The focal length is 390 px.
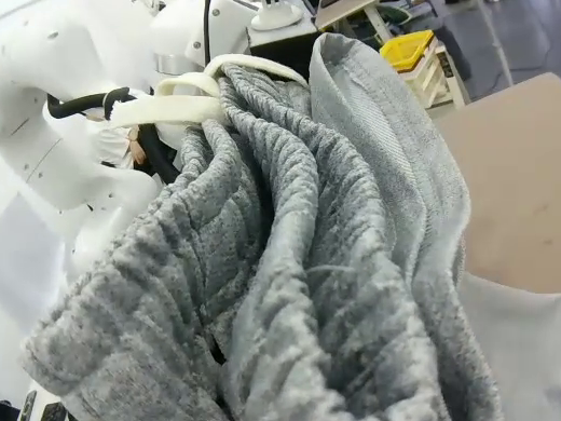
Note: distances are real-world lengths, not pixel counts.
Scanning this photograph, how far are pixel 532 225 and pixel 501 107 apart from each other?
28.9 centimetres

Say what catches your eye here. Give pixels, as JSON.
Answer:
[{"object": "drawstring", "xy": [202, 93]}, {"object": "ribbed elastic", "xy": [272, 236]}]

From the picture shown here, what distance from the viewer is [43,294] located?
2.723 feet

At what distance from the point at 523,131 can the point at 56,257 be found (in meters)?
1.225

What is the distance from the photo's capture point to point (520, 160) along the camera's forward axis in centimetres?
50.2

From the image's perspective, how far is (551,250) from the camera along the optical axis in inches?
14.89

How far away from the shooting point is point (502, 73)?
214.0 cm

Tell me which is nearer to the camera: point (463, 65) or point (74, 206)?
point (74, 206)

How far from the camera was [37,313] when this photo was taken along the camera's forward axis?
74.1 cm

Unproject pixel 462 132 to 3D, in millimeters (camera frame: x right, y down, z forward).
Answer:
(317, -140, 626)

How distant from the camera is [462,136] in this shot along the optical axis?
0.620m

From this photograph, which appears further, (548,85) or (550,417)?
(548,85)

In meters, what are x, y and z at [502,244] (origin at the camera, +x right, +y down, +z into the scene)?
(0.275, 0.040, 0.430)

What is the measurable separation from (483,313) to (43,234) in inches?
46.36

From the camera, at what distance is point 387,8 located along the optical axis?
310.9cm

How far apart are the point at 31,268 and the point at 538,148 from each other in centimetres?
111.3

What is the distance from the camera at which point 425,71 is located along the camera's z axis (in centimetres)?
155.9

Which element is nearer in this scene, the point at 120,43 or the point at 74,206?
the point at 74,206
